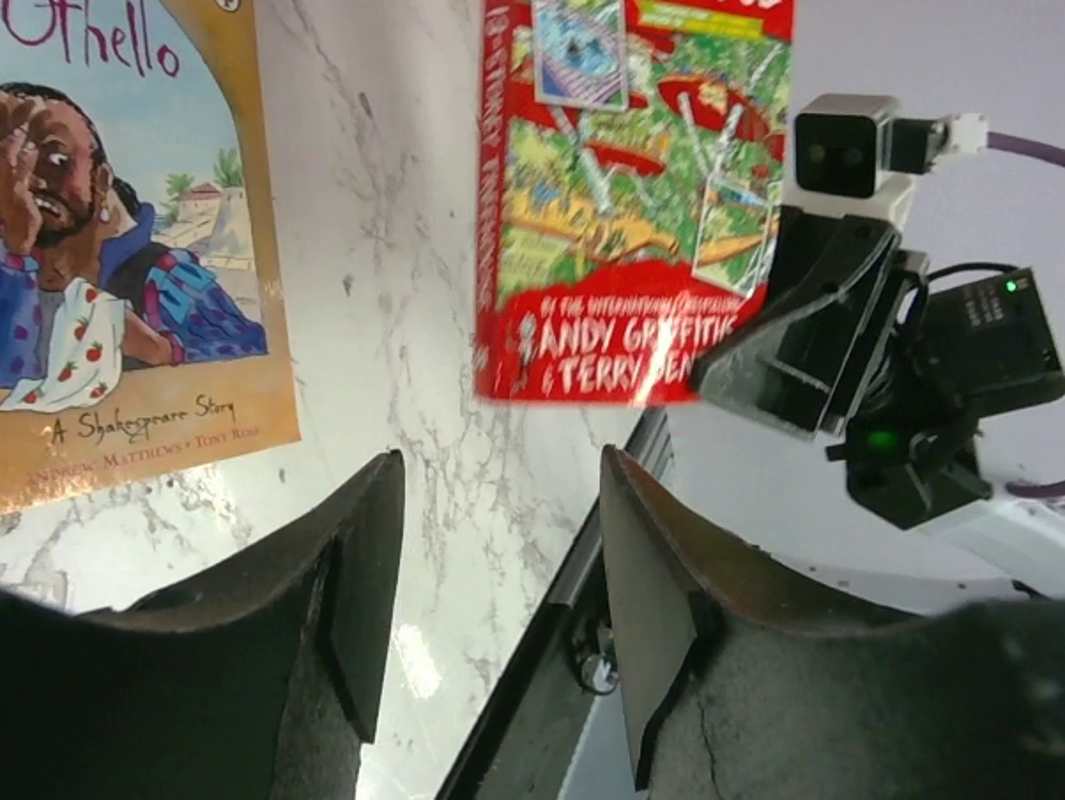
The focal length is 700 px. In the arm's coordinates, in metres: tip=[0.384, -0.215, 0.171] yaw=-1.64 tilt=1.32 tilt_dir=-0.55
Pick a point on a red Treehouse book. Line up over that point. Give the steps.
Red Treehouse book: at (637, 64)
Where the gripper would land: (88, 471)
Gap right in the image ≈ 0.059 m
Gap up in the image ≈ 0.122 m
Image right, in the arm's axes = (cos(yaw), sin(yaw)) = (cos(-1.64), sin(-1.64)) = (-0.069, -0.998)
Image up, in the arm's axes = (-sin(yaw), cos(yaw)) = (0.998, -0.069)
Move = gap right × image right + gap up × image up = 0.059 × (-0.069, -0.998) + 0.122 × (0.998, -0.069) = (0.118, -0.067) m
Goal = tip + move = (0.384, -0.215) + (0.118, -0.067) = (0.502, -0.282) m
Length of the move = √(0.118² + (-0.067)²) = 0.136 m
Lined up before the move (within 0.02 m)? 0.136 ≥ 0.02, so no
